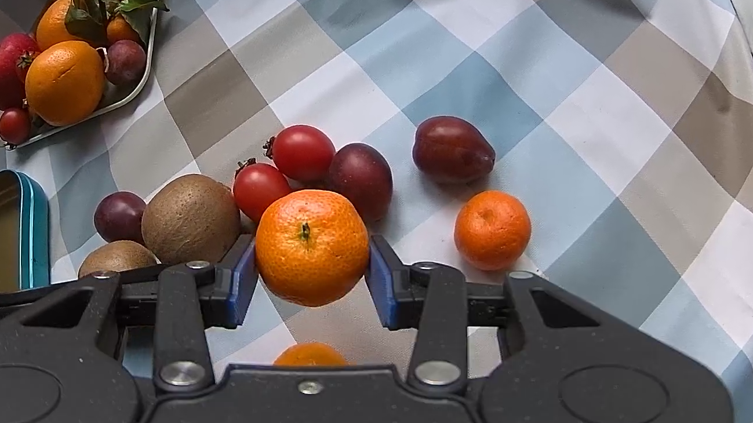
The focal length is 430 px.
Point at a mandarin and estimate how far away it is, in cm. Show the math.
Position in the image: (312, 239)
Edge pixels: (312, 189), (312, 306)
Size in pixels = 306 - 189 = 117 px
Actual size ~ 3.5 cm
Distance = focal length * actual size / size in pixels = 430 * 3.5 / 117 = 12.9 cm
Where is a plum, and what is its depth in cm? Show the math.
Position in the image: (360, 173)
Edge pixels: (336, 153), (389, 203)
Size in pixels = sqrt((389 - 336)**2 + (203 - 153)**2) = 73 px
Actual size ~ 3.8 cm
Distance = focal length * actual size / size in pixels = 430 * 3.8 / 73 = 22.4 cm
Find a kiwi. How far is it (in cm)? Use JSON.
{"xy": [190, 221], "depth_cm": 22.5}
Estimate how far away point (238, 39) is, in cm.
32.3
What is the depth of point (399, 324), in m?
0.094
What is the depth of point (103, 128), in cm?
33.2
